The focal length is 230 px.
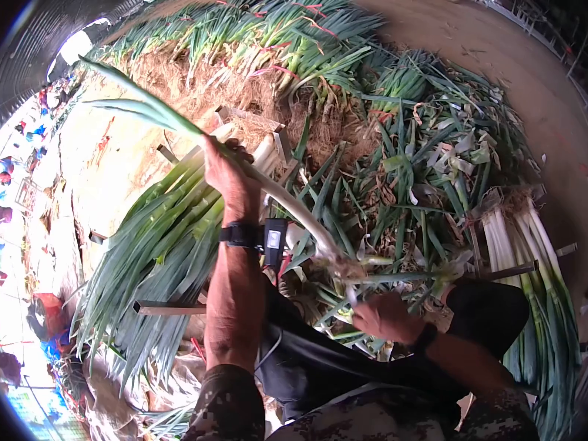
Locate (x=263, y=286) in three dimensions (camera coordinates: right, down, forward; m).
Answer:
(-0.048, 0.104, 0.346)

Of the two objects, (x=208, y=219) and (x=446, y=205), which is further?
(x=446, y=205)

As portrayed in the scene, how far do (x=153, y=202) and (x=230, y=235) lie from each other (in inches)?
17.65

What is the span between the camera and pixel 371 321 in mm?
354

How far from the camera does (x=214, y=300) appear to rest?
11.70 inches

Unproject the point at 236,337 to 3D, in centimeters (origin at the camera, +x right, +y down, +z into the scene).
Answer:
(-8.1, 15.9, 27.6)

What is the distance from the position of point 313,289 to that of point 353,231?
0.873ft

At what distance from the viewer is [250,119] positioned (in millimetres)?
685

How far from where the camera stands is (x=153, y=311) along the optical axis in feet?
1.48

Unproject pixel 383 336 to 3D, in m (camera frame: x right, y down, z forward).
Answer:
(0.154, 0.204, 0.337)

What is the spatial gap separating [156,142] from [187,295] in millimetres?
1137

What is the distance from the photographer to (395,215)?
0.77m

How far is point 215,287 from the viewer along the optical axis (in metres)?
0.31

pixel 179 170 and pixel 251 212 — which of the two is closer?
pixel 251 212

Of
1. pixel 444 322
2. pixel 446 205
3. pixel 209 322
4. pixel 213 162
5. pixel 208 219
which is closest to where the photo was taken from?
pixel 209 322

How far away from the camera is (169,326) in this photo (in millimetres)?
551

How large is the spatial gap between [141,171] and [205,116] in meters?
0.54

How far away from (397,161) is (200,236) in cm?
76.1

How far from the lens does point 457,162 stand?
2.248 ft

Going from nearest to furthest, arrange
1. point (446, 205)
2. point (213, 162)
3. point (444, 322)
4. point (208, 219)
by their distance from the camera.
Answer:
point (213, 162) → point (208, 219) → point (444, 322) → point (446, 205)

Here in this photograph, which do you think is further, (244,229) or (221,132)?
(221,132)

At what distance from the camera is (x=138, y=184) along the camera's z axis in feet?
3.79

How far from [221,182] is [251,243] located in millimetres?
106
